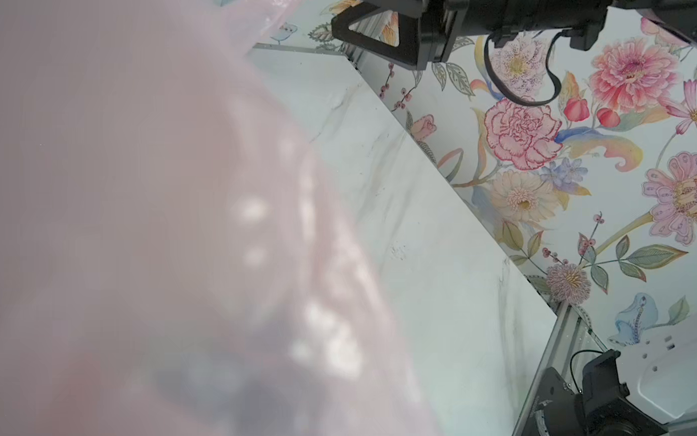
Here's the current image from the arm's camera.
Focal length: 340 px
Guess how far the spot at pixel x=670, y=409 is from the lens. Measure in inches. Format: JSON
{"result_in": 12.1}

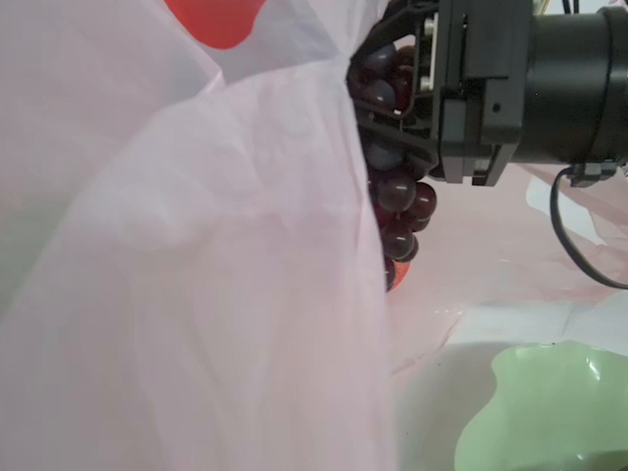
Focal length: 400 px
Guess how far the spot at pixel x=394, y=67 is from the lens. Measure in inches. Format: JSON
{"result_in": 7.0}

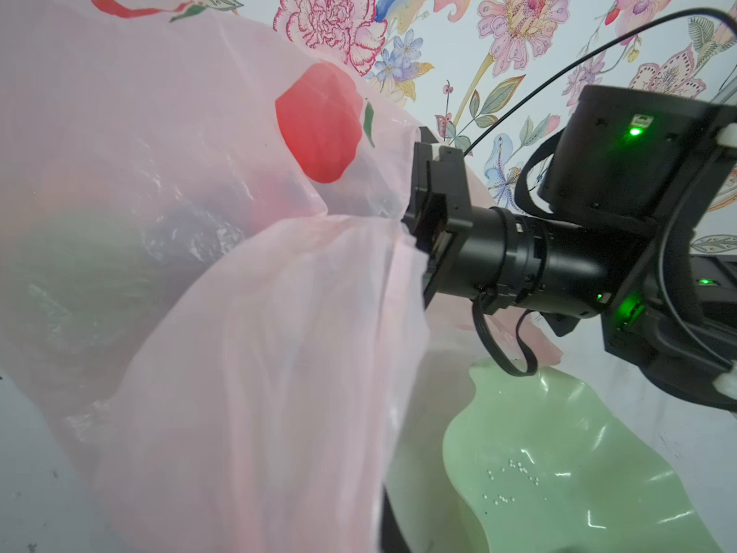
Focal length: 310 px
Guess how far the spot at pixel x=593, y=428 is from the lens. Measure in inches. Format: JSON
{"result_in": 11.1}

